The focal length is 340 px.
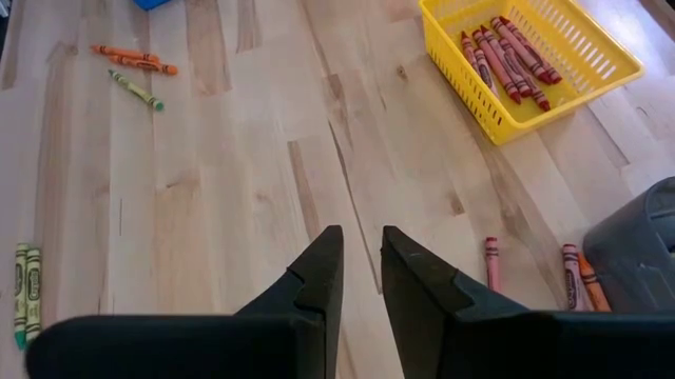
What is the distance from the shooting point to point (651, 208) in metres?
0.210

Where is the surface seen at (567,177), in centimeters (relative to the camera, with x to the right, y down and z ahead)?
(19.4, -0.8, 28.4)

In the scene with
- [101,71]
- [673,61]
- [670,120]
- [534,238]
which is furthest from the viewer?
[101,71]

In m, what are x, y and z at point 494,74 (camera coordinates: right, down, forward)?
(0.151, -0.108, 0.325)

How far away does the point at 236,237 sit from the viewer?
11.64 inches

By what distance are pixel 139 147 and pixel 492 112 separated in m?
0.329

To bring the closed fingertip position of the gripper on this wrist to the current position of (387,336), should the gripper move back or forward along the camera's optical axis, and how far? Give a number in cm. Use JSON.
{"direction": "forward", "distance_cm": 14.4}

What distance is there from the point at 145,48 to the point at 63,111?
11.1 centimetres

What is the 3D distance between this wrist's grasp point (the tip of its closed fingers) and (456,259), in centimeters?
18.5

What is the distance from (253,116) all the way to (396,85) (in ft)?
0.473

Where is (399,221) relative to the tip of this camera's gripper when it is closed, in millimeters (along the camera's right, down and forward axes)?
(42, 10, 176)

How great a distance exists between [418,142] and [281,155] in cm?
12.7

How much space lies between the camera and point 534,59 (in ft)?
1.042

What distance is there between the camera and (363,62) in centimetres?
35.3

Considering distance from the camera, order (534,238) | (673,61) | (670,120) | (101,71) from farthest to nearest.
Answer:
1. (101,71)
2. (673,61)
3. (670,120)
4. (534,238)

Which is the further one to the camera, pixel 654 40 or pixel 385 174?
pixel 654 40

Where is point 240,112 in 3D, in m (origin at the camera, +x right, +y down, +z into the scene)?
(-0.095, -0.076, 0.346)

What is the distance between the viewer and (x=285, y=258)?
11.18 inches

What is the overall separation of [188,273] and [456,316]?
0.276 m

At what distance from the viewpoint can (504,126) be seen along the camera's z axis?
26.1cm

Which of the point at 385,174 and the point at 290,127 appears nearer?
the point at 385,174

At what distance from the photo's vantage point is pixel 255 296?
275 millimetres

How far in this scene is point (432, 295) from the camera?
66 mm

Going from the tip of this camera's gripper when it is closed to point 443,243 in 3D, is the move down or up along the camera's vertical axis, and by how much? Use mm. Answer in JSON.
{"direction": "down", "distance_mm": 27}

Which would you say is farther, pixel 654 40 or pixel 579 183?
pixel 654 40

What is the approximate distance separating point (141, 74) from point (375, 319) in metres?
0.357

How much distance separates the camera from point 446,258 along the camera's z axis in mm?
270
